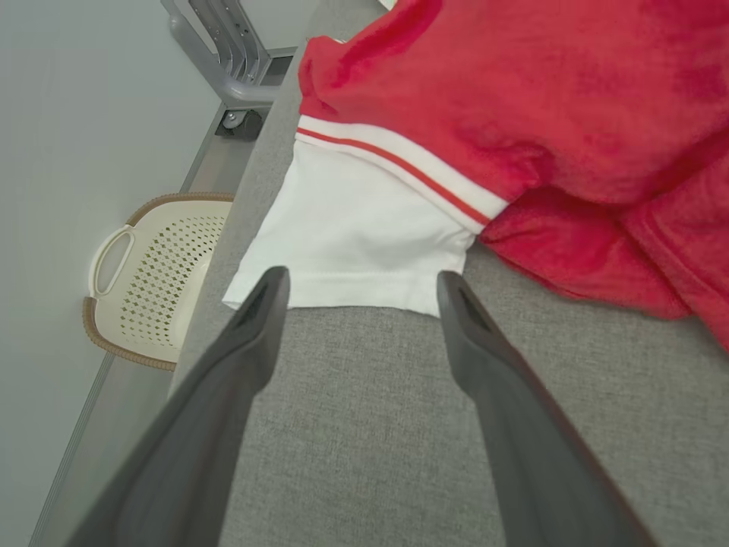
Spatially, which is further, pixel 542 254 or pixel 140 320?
pixel 140 320

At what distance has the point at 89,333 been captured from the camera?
0.465 m

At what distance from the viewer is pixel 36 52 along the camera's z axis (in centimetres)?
37.4

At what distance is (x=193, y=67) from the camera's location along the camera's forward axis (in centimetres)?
57.3

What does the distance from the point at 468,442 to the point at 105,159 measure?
0.547 meters

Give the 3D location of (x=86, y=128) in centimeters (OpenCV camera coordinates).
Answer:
(-35.0, -18.3, 43.7)

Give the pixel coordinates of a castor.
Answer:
[247, 126]

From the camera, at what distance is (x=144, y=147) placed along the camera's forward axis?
521mm

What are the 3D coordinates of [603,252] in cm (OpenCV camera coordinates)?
(10.7, -0.9, 16.7)

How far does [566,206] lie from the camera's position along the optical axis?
0.170m

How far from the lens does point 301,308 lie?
7.78 inches

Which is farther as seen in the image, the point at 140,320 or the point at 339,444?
the point at 140,320

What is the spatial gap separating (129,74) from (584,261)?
58.7 cm

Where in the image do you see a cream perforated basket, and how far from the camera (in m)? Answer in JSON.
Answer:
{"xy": [153, 288], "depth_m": 0.519}

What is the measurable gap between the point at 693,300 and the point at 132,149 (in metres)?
0.612

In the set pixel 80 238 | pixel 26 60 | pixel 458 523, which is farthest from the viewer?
pixel 80 238

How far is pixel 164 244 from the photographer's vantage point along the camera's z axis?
0.523m

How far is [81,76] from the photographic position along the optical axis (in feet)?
1.383

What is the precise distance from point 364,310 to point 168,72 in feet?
1.829
